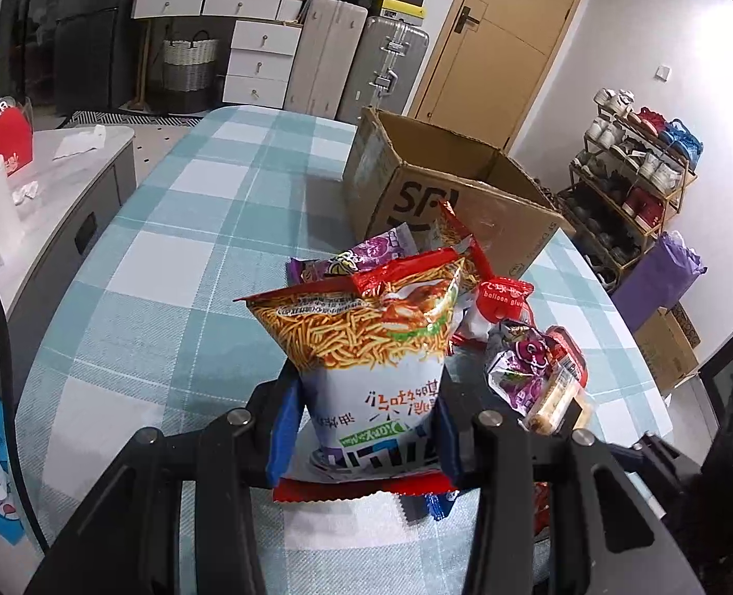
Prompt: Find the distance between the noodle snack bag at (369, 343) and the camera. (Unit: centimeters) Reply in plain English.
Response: Looking through the camera, the noodle snack bag at (369, 343) is about 9.6 cm away.

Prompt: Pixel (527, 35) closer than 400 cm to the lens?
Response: yep

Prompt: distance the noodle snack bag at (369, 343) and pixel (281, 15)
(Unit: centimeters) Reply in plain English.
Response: The segment joining the noodle snack bag at (369, 343) and pixel (281, 15) has a length of 218.9 cm.

